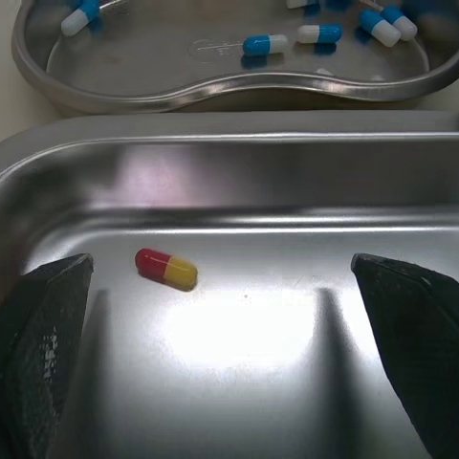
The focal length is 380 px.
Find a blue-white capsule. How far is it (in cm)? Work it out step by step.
Position in the image: (310, 33)
Edge pixels: (297, 34), (341, 34)
Size in pixels = 341 - 297 = 44 px
Real size: about 1.9 cm
Depth = focal length * real size / size in pixels = 380 * 1.9 / 44 = 16.4 cm
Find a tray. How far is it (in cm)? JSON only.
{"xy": [155, 54], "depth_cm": 17.2}
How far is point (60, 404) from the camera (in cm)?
7.4
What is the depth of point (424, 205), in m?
0.126
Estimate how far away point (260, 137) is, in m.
0.109
